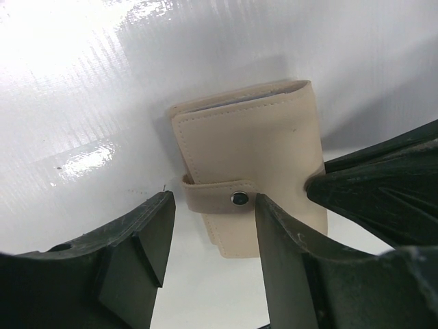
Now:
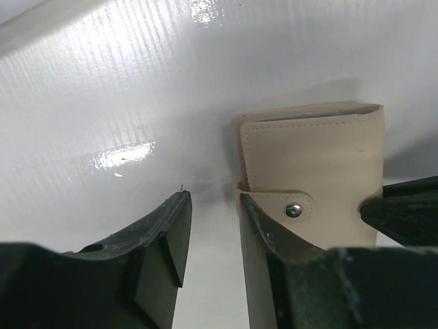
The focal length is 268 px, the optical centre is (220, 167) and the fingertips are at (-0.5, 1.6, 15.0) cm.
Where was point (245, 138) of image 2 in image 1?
[178, 131]
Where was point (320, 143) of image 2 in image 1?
[254, 126]
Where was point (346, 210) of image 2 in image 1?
[292, 190]
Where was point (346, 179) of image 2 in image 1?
[286, 160]
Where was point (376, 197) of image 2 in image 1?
[319, 174]
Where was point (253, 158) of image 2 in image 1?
[190, 150]
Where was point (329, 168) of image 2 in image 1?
[267, 151]
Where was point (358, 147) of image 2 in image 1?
[292, 126]
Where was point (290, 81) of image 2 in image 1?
[221, 65]
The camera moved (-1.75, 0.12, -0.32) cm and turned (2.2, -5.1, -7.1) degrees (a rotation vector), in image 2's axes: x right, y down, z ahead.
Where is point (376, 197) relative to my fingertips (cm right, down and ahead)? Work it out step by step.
Match in image 1: (319, 174)
Lens distortion: small
Without the rotation = (319, 174) rotated by (-2.2, 5.1, 7.1) degrees = (345, 199)
Shift in x = 345 - 376 = -31 px
Pixels from centre = 345 - 220 = 125 px
Depth = (focal length * move right - pixels from centre * move ahead) / shift = (268 * (-1.75) - 125 * (-0.32)) / (-31) = (-469 - (-40)) / (-31) = -429 / (-31) = 13.8 cm
Right of the camera = (x - centre x) * depth / focal length = (376 - 220) * 13.8 / 268 = 8.0 cm
Down from the camera = (y - centre y) * depth / focal length = (197 - 167) * 13.8 / 268 = 1.5 cm
From the fingertips = (right, down, depth) - fingertips = (8.0, 1.5, 13.8) - (-0.5, 1.6, 15.0) = (8.5, -0.1, -1.2) cm
Is that point where the fingertips would close? no
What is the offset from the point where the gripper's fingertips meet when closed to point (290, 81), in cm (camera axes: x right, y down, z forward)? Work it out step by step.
Match in image 1: (221, 65)
Lens distortion: small
Without the rotation = (221, 65) rotated by (-2.2, 5.1, 7.1) degrees = (257, 78)
Shift in x = 257 - 290 = -33 px
Pixels from centre = 257 - 220 = 37 px
Depth = (focal length * move right - pixels from centre * move ahead) / shift = (268 * (-1.75) - 37 * (-0.32)) / (-33) = (-469 - (-11.84)) / (-33) = -457.16 / (-33) = 13.9 cm
Right of the camera = (x - centre x) * depth / focal length = (290 - 220) * 13.9 / 268 = 3.6 cm
Down from the camera = (y - centre y) * depth / focal length = (81 - 167) * 13.9 / 268 = -4.5 cm
From the fingertips = (right, down, depth) - fingertips = (3.6, -4.5, 13.9) - (-0.5, 1.6, 15.0) = (4.1, -6.1, -1.1) cm
Is that point where the fingertips would close? no
